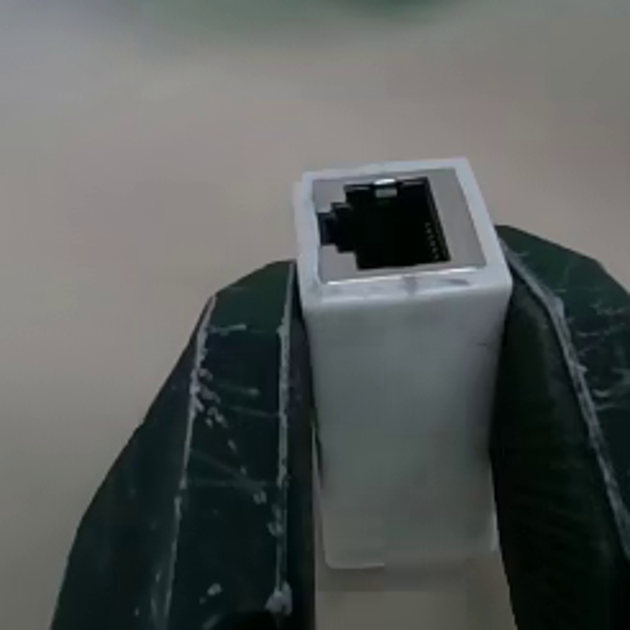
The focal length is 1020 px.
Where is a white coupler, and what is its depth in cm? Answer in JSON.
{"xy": [398, 352], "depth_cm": 8.5}
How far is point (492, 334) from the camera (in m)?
0.084
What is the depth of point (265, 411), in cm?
6.9
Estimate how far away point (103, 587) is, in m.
0.060
